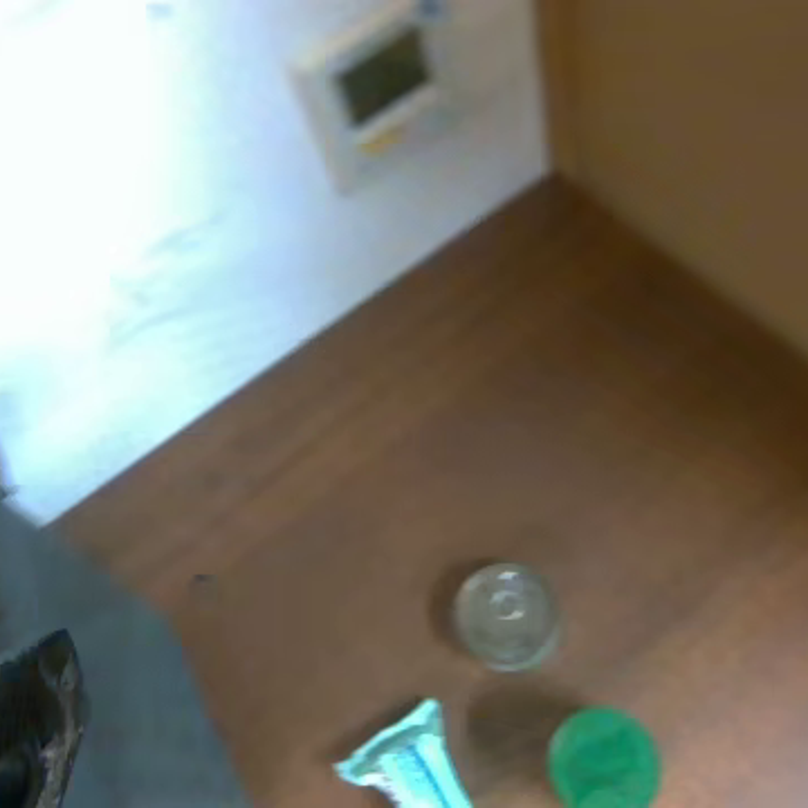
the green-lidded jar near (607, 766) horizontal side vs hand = Right.
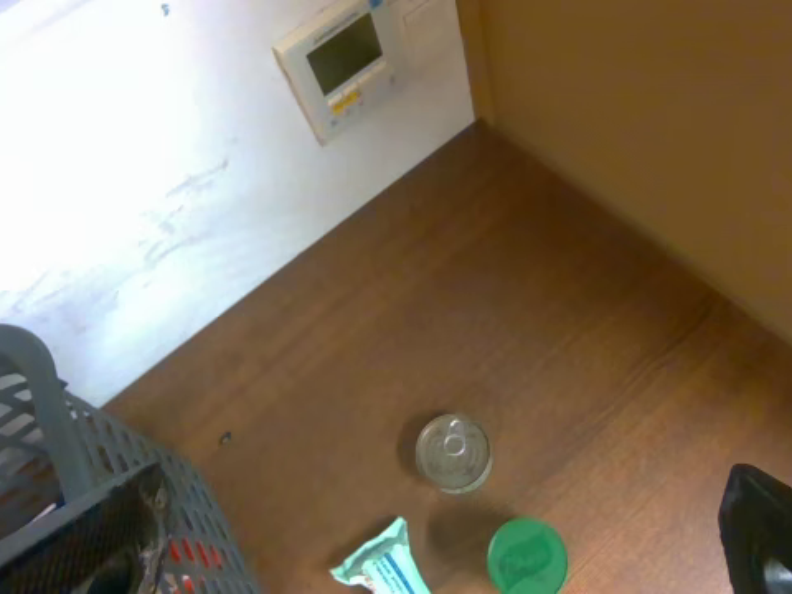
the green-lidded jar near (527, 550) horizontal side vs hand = Right.
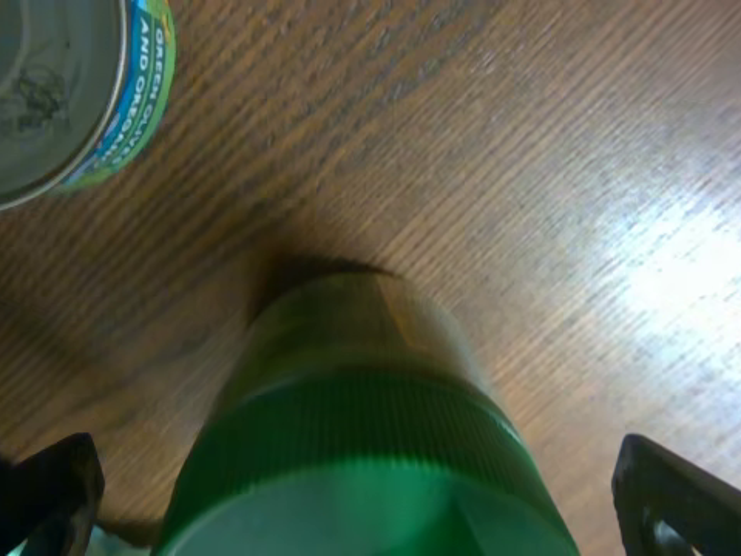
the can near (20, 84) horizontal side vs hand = Left.
